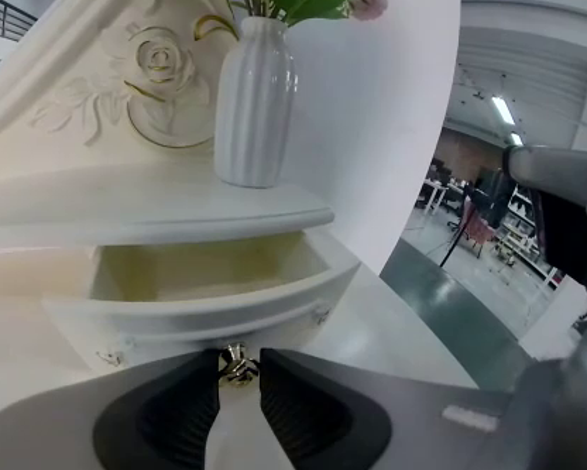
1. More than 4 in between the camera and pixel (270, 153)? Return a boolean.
true
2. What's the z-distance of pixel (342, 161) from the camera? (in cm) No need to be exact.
about 38 cm
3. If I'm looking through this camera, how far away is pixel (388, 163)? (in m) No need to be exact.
about 0.46 m
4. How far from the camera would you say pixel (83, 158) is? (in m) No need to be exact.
about 0.14 m
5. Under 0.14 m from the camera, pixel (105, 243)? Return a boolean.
true
